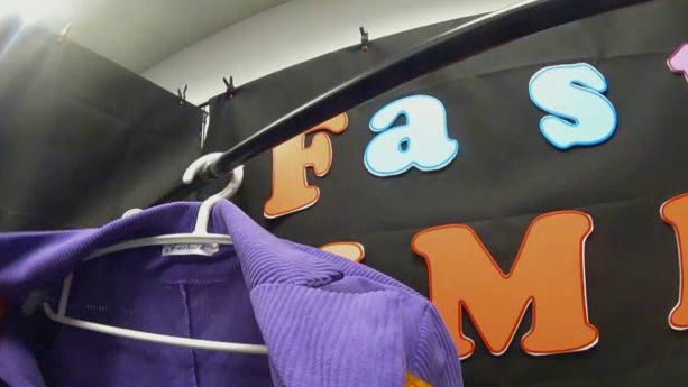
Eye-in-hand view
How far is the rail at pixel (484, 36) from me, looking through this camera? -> 148 mm
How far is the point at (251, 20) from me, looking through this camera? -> 2004 mm
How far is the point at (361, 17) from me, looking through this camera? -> 1545 mm
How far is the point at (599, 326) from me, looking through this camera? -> 496 mm
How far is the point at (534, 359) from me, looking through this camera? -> 541 mm
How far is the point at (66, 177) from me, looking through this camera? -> 833 mm
